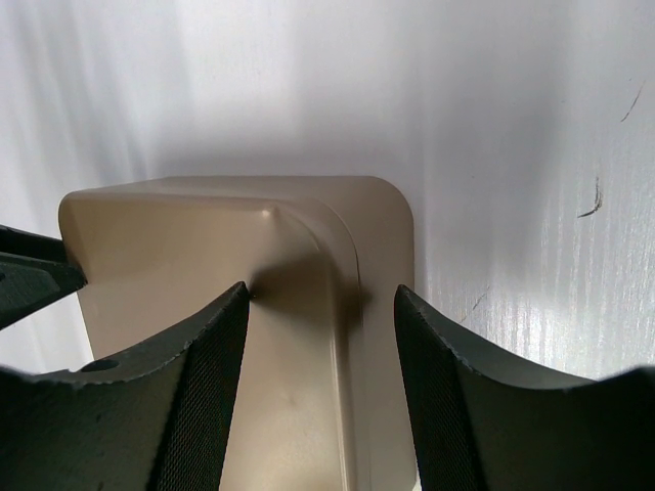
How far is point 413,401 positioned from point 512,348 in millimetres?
72

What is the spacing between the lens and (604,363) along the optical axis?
0.149 m

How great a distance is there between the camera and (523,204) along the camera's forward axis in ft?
0.492

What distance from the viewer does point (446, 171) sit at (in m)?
0.162

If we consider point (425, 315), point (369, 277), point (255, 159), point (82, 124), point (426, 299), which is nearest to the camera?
point (425, 315)

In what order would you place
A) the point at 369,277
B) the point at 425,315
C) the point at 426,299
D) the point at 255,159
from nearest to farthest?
the point at 425,315 → the point at 369,277 → the point at 426,299 → the point at 255,159

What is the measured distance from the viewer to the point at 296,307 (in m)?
0.137

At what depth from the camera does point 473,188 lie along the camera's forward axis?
0.158 m

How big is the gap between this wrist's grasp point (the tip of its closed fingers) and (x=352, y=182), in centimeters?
4.9

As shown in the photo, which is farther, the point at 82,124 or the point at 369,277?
the point at 82,124

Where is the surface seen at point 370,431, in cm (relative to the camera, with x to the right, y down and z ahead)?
(1.6, 7.3, 15.7)

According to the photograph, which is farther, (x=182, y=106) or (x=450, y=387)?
(x=182, y=106)

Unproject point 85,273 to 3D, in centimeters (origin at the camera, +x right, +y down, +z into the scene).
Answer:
(-13.5, 1.6, 22.0)

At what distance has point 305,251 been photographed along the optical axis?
12.9 cm

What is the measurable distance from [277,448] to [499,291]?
0.112 metres

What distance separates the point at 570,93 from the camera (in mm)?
133

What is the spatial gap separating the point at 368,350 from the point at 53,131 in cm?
32.5

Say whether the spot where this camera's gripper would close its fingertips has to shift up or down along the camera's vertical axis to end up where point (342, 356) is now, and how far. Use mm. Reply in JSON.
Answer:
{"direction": "down", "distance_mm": 19}

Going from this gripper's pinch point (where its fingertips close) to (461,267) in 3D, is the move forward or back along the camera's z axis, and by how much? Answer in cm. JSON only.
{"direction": "forward", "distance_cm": 2.0}

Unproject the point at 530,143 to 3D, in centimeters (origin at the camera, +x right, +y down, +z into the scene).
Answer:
(7.2, -3.6, 14.3)

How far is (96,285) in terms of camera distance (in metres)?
0.216

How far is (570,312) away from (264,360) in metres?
0.118

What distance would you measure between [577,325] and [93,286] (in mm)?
234

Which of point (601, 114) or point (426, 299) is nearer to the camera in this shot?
point (601, 114)

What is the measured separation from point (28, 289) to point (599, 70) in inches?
10.57

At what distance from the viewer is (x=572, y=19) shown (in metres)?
0.128

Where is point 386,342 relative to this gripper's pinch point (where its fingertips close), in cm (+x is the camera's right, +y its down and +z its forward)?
(2.6, 2.1, 1.1)
